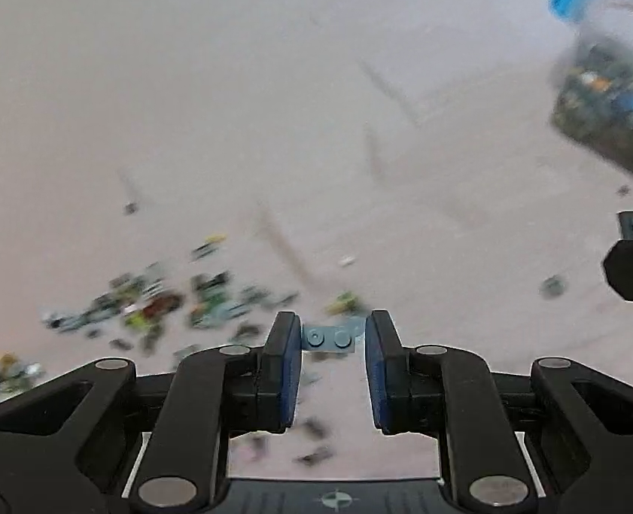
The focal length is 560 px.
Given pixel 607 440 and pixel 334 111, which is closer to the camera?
pixel 607 440

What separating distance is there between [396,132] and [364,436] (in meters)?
0.271

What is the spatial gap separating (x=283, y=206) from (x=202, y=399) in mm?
378

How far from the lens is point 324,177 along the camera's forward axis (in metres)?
0.474

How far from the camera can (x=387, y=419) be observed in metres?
0.106

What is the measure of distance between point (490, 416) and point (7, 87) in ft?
2.095

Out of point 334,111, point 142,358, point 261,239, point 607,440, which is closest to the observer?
point 607,440

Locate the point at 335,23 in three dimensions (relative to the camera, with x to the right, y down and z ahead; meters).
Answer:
(0.019, -0.254, 0.577)

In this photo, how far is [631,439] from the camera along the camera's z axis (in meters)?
0.069

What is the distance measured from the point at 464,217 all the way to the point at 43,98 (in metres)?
0.445

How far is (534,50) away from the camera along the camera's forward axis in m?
0.551

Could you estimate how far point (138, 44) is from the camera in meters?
0.572

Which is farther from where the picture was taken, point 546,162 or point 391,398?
point 546,162

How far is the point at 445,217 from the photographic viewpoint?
45.3 centimetres

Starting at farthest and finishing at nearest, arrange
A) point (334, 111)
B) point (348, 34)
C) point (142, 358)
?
point (348, 34) > point (334, 111) > point (142, 358)

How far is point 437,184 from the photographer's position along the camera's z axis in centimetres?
46.9

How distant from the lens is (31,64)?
22.28 inches

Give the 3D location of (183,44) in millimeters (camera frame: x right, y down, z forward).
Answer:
(-147, -226, 567)

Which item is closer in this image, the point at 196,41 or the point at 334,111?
the point at 334,111

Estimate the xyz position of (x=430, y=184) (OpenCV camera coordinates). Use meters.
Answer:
(0.097, -0.061, 0.469)

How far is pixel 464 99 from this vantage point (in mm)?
516

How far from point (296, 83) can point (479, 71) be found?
0.188 metres

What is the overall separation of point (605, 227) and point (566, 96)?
0.134m
